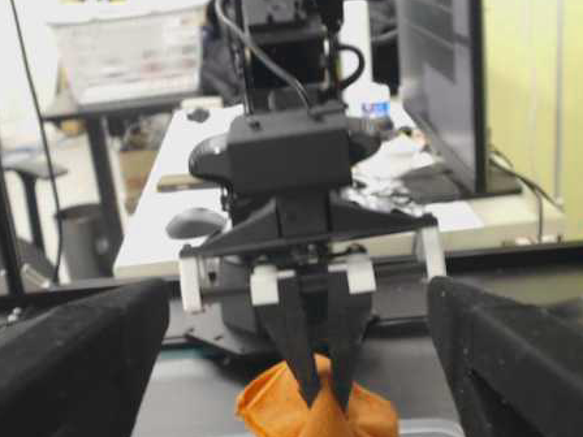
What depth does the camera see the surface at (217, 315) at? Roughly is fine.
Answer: 835 mm
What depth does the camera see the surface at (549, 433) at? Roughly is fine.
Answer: 111 mm
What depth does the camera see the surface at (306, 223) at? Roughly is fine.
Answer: 455 mm
